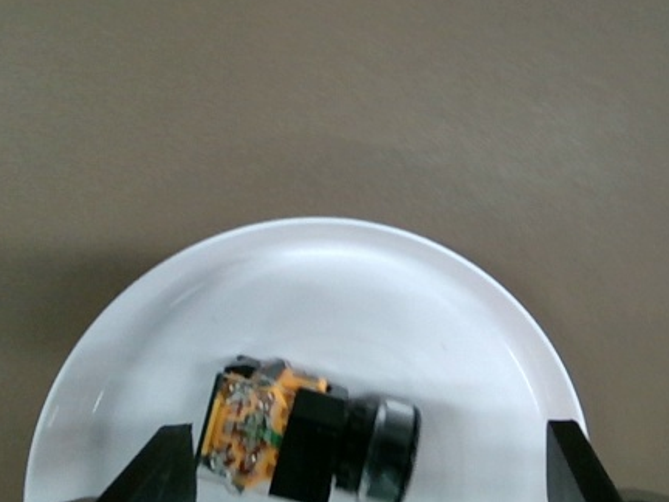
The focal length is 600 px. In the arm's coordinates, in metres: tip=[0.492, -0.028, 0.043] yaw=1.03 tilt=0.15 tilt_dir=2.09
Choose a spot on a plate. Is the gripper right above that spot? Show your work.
Plate: at (373, 292)
Going straight down, the gripper lands at: (367, 397)
Offset right in the image ≈ 0.002 m
Offset up in the image ≈ 0.033 m
Image right, in the arm's axes = (cos(yaw), sin(yaw)) = (cos(1.03), sin(1.03)) = (0.515, 0.857)
Image up, in the arm's axes = (-sin(yaw), cos(yaw)) = (-0.857, 0.515)
Move = offset right × image right + offset up × image up = 0.002 × (0.515, 0.857) + 0.033 × (-0.857, 0.515) = (-0.027, 0.019) m
Target = tip + move = (0.492, -0.028) + (-0.027, 0.019) = (0.465, -0.009) m
Length of the move = √((-0.027)² + 0.019²) = 0.033 m
Lined up (within 0.02 m)? 0.033 ≥ 0.02, so no
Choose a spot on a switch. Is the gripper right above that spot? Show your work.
Switch: at (304, 433)
Going straight down, the gripper lands at: (367, 397)
Offset right in the image ≈ -0.020 m
Offset up in the image ≈ -0.007 m
Image right, in the arm's axes = (cos(yaw), sin(yaw)) = (cos(1.03), sin(1.03)) = (0.515, 0.857)
Image up, in the arm's axes = (-sin(yaw), cos(yaw)) = (-0.857, 0.515)
Move = offset right × image right + offset up × image up = -0.020 × (0.515, 0.857) + (-0.007) × (-0.857, 0.515) = (-0.004, -0.021) m
Target = tip + move = (0.492, -0.028) + (-0.004, -0.021) = (0.488, -0.049) m
Length of the move = √((-0.004)² + (-0.021)²) = 0.021 m
Lined up (within 0.02 m)? 0.021 ≥ 0.02, so no
